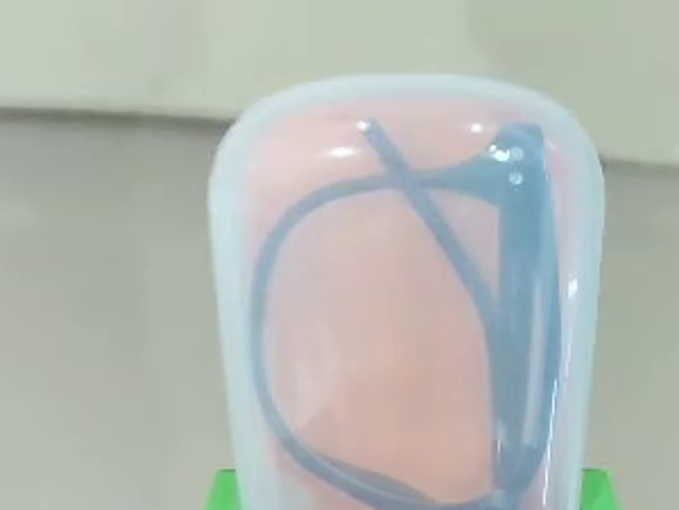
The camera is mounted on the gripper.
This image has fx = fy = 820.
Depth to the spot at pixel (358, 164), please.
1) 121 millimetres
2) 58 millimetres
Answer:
1
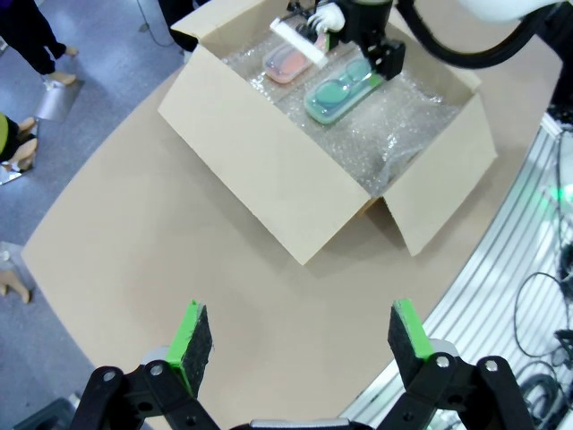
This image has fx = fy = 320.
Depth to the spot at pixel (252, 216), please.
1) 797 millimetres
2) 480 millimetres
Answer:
2
